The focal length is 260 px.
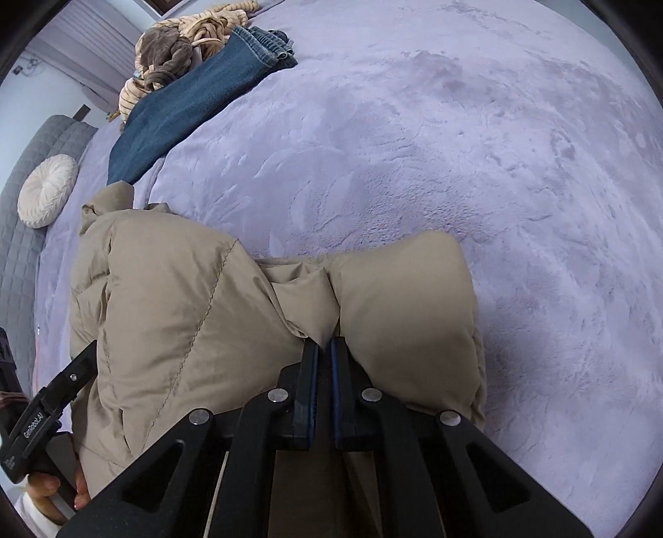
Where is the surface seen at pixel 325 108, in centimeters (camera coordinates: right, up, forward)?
(0.1, 15.5, 19.0)

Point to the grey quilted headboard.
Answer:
(25, 174)

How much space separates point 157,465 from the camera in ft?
0.141

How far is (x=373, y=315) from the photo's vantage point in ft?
0.332

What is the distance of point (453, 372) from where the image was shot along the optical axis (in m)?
0.083

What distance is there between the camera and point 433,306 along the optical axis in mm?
91

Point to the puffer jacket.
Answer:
[174, 314]

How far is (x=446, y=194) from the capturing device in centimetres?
12.9

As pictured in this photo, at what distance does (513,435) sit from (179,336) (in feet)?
0.609

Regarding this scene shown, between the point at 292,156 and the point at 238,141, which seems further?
the point at 238,141

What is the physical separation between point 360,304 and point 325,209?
3.06 inches

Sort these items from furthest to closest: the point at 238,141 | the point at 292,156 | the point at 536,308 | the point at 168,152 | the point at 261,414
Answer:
1. the point at 168,152
2. the point at 238,141
3. the point at 292,156
4. the point at 536,308
5. the point at 261,414

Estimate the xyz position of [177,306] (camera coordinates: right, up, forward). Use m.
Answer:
(-0.085, -0.014, 0.130)

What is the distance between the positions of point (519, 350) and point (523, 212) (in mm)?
75

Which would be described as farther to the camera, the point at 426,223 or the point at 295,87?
the point at 295,87

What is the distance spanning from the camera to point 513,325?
100 millimetres

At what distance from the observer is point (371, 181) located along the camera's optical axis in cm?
14.9

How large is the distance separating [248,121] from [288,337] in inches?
9.87

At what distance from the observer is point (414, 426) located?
63 millimetres
